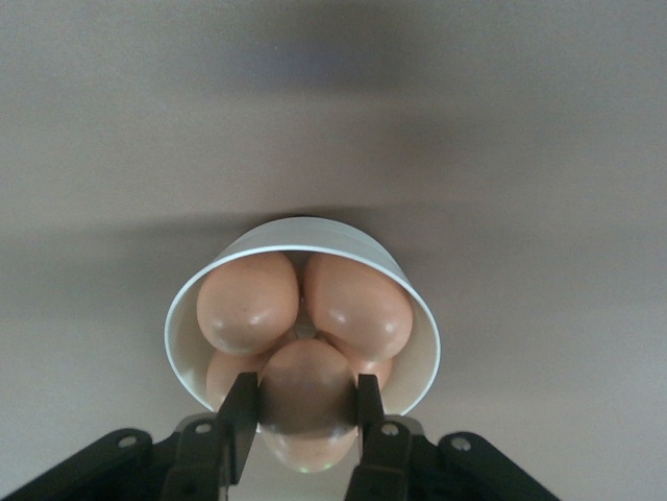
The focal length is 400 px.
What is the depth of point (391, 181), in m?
0.178
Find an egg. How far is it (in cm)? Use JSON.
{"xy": [248, 296], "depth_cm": 15.7}
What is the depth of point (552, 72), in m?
0.154
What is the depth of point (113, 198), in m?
0.186
